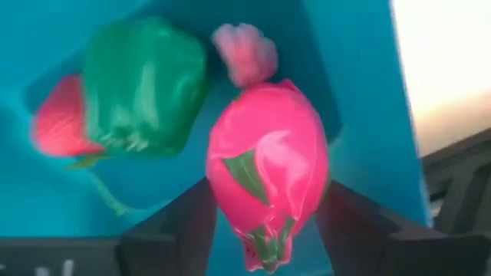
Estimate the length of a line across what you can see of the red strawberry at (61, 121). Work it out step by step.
Physical size ≈ 3.0 cm
Edge pixels: (52, 93), (72, 156)
Size in the image = sqrt((72 - 52)^2 + (156 - 93)^2) = 66 px
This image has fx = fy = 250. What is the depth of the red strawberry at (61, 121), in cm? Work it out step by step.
Depth = focal length * physical size / size in the image = 250 * 3.0 / 66 = 11.4 cm
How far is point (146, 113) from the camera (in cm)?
9.0
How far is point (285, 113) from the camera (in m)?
0.081
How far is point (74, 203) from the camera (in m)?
0.157
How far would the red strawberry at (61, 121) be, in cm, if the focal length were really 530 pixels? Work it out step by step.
Depth = focal length * physical size / size in the image = 530 * 3.0 / 66 = 24.1 cm
